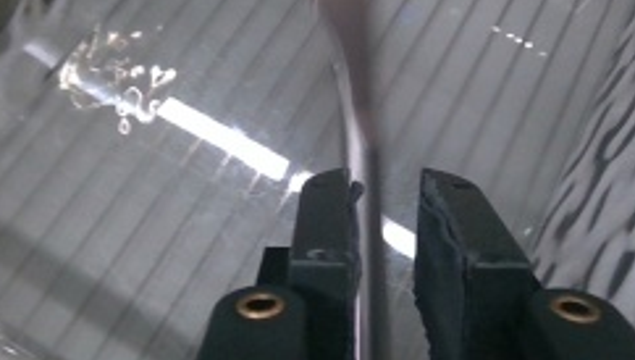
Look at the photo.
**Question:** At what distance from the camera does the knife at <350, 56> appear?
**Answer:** Approximately 18.2 cm.

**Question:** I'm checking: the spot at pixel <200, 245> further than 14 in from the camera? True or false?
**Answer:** False.

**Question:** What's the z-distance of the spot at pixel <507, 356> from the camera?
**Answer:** Maybe 7.2 cm.

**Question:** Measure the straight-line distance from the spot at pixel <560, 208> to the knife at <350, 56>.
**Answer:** About 7.8 cm, straight-line.

